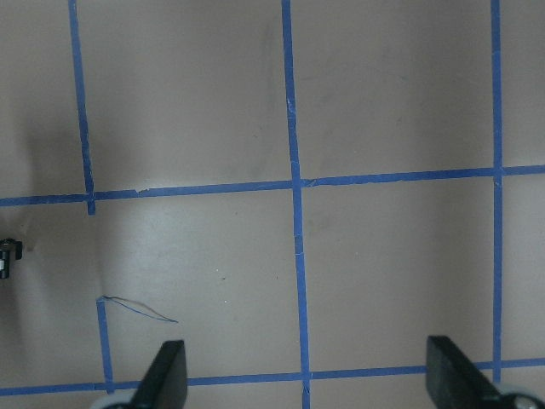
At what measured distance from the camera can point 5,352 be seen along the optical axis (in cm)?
49.5

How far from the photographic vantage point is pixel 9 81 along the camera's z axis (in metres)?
0.459

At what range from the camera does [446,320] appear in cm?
48.8

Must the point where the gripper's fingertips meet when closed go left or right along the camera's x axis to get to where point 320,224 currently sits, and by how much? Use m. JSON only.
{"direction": "right", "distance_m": 0.044}

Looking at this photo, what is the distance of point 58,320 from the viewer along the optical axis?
0.490m

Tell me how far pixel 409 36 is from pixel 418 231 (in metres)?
0.226

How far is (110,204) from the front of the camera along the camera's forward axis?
18.66 inches

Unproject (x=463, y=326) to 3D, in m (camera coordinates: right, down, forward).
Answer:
(0.234, 0.151, 0.488)

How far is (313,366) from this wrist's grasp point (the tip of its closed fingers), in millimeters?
367

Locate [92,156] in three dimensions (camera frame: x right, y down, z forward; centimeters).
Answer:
(-21.5, -5.7, 46.8)

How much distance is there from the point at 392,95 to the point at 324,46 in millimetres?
96

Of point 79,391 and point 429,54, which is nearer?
point 429,54

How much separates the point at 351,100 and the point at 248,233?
198 millimetres

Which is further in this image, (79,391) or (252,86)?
(79,391)

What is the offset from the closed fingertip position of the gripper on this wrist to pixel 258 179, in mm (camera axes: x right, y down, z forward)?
(-31, -88, 310)

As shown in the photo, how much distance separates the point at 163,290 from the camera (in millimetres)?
485

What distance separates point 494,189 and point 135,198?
1.400 feet

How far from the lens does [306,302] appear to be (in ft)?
1.594

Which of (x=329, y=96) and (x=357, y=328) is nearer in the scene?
(x=329, y=96)

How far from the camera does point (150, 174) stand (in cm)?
47.0

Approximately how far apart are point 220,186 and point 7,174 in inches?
10.03

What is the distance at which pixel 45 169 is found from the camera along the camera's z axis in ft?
1.541

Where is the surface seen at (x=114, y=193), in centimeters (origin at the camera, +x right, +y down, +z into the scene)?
(-19.0, -1.3, 47.2)

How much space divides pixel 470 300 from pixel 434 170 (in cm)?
16.6

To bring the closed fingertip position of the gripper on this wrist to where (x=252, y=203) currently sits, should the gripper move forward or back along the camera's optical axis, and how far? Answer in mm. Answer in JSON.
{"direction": "forward", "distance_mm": 313}
